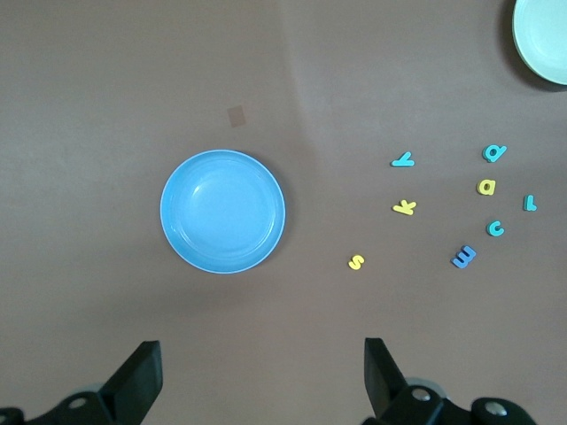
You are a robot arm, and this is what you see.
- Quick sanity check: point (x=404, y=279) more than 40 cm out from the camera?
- yes
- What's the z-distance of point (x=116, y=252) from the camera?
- 57.6 cm
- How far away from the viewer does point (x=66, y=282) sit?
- 58.4 cm
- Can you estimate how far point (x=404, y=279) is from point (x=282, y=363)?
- 25.9 cm
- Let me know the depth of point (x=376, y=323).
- 59.3 cm
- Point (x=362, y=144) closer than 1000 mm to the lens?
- yes
